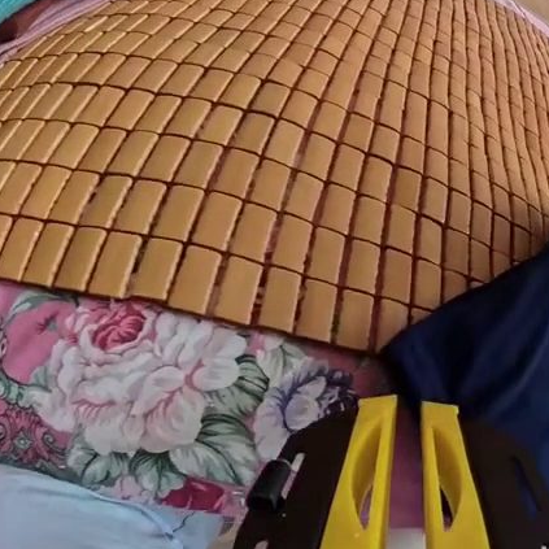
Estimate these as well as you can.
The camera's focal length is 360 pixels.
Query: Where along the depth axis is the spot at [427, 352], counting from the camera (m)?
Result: About 0.209 m from the camera.
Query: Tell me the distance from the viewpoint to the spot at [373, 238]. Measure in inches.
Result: Around 10.0 in.
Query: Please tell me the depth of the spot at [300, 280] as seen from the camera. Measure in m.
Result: I'd say 0.231 m.
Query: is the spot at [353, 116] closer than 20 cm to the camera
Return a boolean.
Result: false
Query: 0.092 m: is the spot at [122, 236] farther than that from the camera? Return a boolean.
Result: true
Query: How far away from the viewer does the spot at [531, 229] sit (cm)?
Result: That's 29.8 cm.
